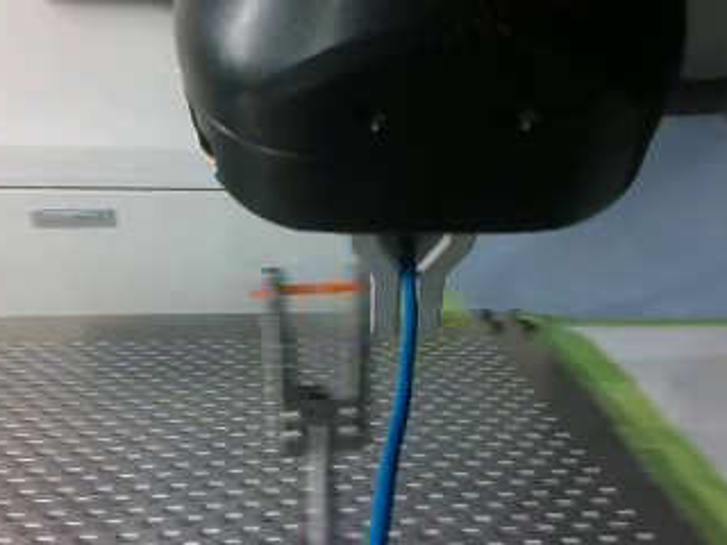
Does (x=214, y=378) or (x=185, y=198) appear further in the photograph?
(x=185, y=198)

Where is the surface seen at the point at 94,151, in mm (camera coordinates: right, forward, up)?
(-468, 1204, 211)

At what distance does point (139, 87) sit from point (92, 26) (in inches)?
4.71

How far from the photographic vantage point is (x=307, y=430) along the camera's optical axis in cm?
22.4

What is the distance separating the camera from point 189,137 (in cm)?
123.2

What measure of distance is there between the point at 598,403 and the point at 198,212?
717 millimetres

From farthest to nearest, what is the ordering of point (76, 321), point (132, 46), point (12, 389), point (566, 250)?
point (132, 46) → point (566, 250) → point (76, 321) → point (12, 389)

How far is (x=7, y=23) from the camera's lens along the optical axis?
1.147m

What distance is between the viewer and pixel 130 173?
106.1cm

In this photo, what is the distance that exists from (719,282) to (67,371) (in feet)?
2.252

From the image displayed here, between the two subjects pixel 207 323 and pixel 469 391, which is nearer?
pixel 469 391

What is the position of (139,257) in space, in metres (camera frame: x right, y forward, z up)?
(-0.343, 1.054, 0.023)

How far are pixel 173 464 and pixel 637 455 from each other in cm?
28.2

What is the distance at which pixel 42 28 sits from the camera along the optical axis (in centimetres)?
115.5

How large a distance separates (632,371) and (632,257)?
32.4cm

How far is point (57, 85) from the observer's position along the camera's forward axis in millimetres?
1183

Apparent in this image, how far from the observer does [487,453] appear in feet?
1.390

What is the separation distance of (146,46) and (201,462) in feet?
3.170

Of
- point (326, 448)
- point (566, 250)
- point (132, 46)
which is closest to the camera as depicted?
point (326, 448)

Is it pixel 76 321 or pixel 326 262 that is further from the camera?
pixel 326 262

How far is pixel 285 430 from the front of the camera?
22.2 cm

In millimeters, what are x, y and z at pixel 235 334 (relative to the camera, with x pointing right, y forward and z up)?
(-110, 586, -53)

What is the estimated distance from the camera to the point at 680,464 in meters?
0.422
